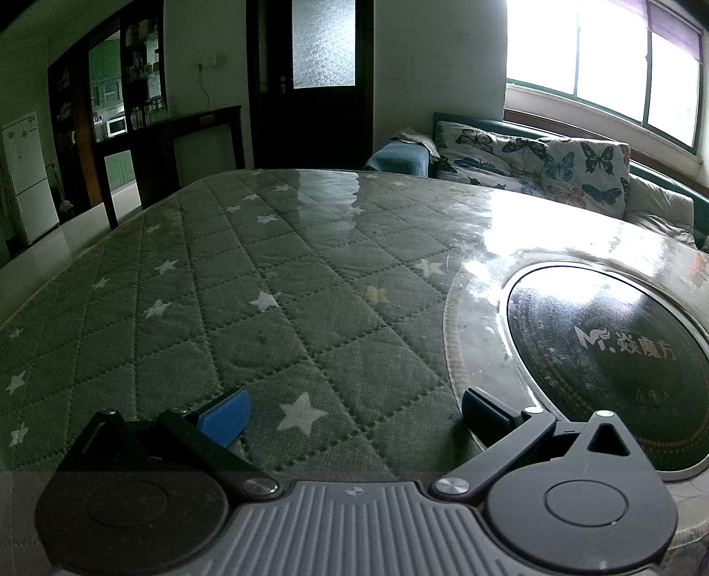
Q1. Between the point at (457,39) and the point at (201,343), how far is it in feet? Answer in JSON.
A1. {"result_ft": 6.5}

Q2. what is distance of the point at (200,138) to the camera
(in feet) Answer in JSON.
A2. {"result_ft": 6.6}

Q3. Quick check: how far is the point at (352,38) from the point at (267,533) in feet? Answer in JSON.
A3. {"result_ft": 8.1}

